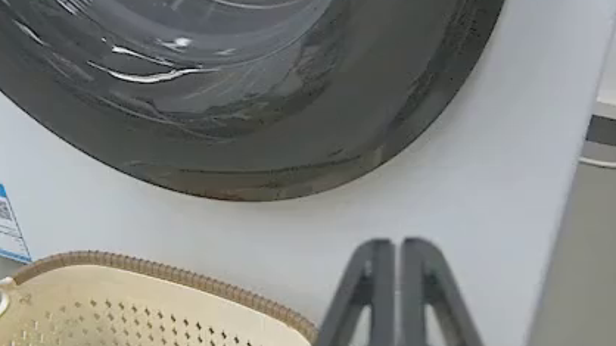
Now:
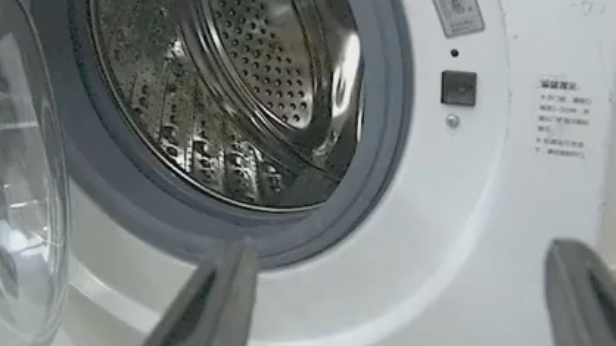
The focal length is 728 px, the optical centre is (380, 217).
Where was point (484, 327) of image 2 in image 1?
[478, 136]
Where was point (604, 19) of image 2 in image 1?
out of view
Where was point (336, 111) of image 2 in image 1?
out of view
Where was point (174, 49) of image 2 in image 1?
out of view
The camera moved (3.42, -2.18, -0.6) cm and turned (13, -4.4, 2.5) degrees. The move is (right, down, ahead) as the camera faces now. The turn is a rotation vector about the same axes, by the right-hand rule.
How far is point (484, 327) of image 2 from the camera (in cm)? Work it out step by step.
In image 1: (478, 136)
Lens distortion: small
Without the rotation = (478, 136) rotated by (-13, 4.4, -2.5) degrees = (536, 296)
Disparity in x = 536 - 484 = 52 px
Pixels from centre = 536 - 380 = 156 px
Depth = (focal length · move right - pixels from centre · move ahead) / disparity = (728 · 3.42 - 156 · (-0.6)) / 52 = (2489.76 - (-93.6)) / 52 = 2583.36 / 52 = 49.7 cm
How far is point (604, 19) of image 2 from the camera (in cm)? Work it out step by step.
In image 1: out of view, so can't triangulate
Estimated depth ≈ 38.9 cm
